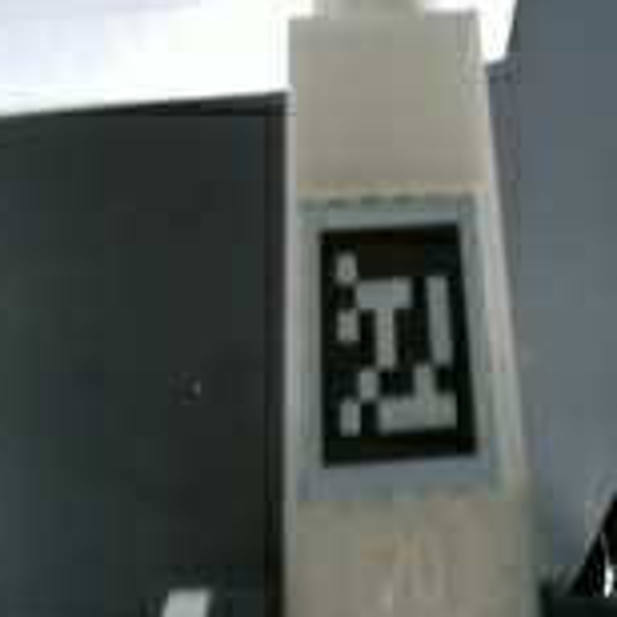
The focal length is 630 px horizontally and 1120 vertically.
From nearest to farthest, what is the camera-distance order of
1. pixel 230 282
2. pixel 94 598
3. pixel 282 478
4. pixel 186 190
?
1. pixel 186 190
2. pixel 230 282
3. pixel 282 478
4. pixel 94 598

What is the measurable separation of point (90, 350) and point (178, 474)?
7.6cm

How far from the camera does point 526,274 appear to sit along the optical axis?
0.29 m

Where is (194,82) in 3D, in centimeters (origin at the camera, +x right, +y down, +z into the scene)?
(-3.4, -3.8, 19.1)

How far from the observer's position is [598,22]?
0.748 ft

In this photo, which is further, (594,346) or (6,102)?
(594,346)

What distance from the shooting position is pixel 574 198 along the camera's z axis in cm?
27.3

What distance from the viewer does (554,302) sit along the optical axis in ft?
1.01

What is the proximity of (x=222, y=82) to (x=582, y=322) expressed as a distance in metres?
0.21

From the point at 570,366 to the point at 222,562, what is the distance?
226 millimetres

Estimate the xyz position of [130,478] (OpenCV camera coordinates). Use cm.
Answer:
(-9.7, 5.2, 35.7)

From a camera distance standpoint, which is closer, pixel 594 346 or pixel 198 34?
pixel 198 34

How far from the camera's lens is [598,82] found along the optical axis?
24.1 cm

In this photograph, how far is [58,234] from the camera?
0.866ft

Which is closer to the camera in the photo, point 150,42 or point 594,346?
point 150,42

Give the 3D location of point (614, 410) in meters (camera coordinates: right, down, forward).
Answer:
(0.182, 0.034, 0.363)

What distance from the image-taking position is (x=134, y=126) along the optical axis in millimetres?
240

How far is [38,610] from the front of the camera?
16.75 inches

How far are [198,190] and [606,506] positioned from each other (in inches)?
12.61

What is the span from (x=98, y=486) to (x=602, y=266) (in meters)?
0.27

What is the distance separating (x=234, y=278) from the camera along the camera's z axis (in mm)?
283

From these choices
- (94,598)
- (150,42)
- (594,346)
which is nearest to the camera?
(150,42)

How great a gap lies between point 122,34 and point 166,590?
288 millimetres
